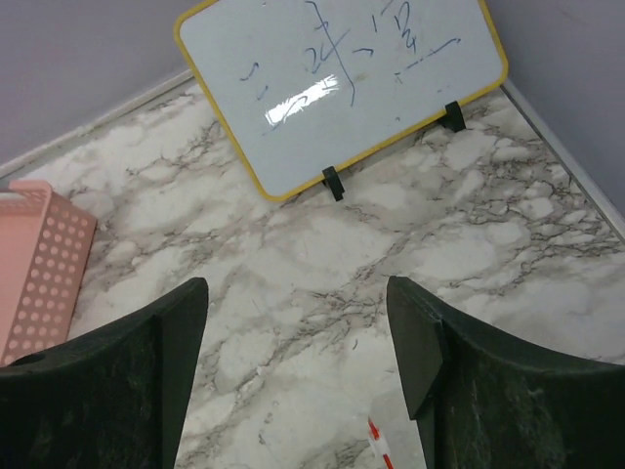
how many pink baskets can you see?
just one
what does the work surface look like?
It's a white and gray marble-patterned surface.
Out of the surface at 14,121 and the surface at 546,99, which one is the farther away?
The surface at 14,121
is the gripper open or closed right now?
open
